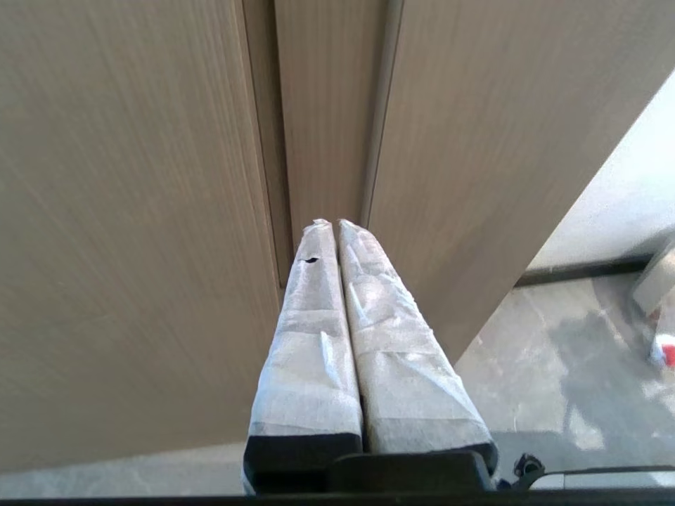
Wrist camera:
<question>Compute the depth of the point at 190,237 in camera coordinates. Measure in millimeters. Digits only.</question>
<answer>267</answer>
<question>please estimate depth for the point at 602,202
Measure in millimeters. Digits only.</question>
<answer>723</answer>
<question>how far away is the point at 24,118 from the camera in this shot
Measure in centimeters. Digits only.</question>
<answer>18.3</answer>
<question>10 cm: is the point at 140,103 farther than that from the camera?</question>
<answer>yes</answer>
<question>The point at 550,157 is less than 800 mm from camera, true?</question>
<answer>yes</answer>
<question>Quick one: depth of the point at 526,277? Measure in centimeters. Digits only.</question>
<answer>89.1</answer>
